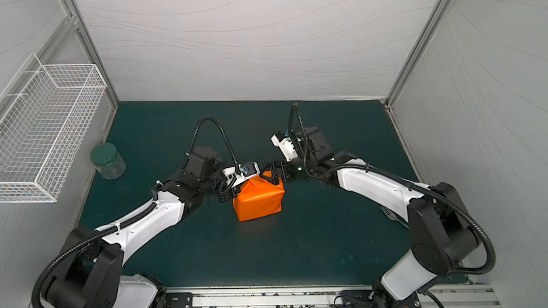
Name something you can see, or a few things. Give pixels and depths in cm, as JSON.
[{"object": "white wire basket", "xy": [25, 146], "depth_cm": 70.0}, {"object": "aluminium base rail", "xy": [285, 307], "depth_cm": 76.4}, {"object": "green lidded glass jar", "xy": [111, 164], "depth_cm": 94.0}]
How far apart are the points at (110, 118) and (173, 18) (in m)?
0.54
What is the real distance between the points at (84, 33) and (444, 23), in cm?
121.6
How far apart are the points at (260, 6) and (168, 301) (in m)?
0.91
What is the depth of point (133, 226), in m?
0.50
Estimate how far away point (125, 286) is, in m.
0.53
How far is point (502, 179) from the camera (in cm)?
75.1
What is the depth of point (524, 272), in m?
0.70
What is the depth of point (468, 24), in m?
0.86
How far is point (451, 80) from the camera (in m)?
0.93
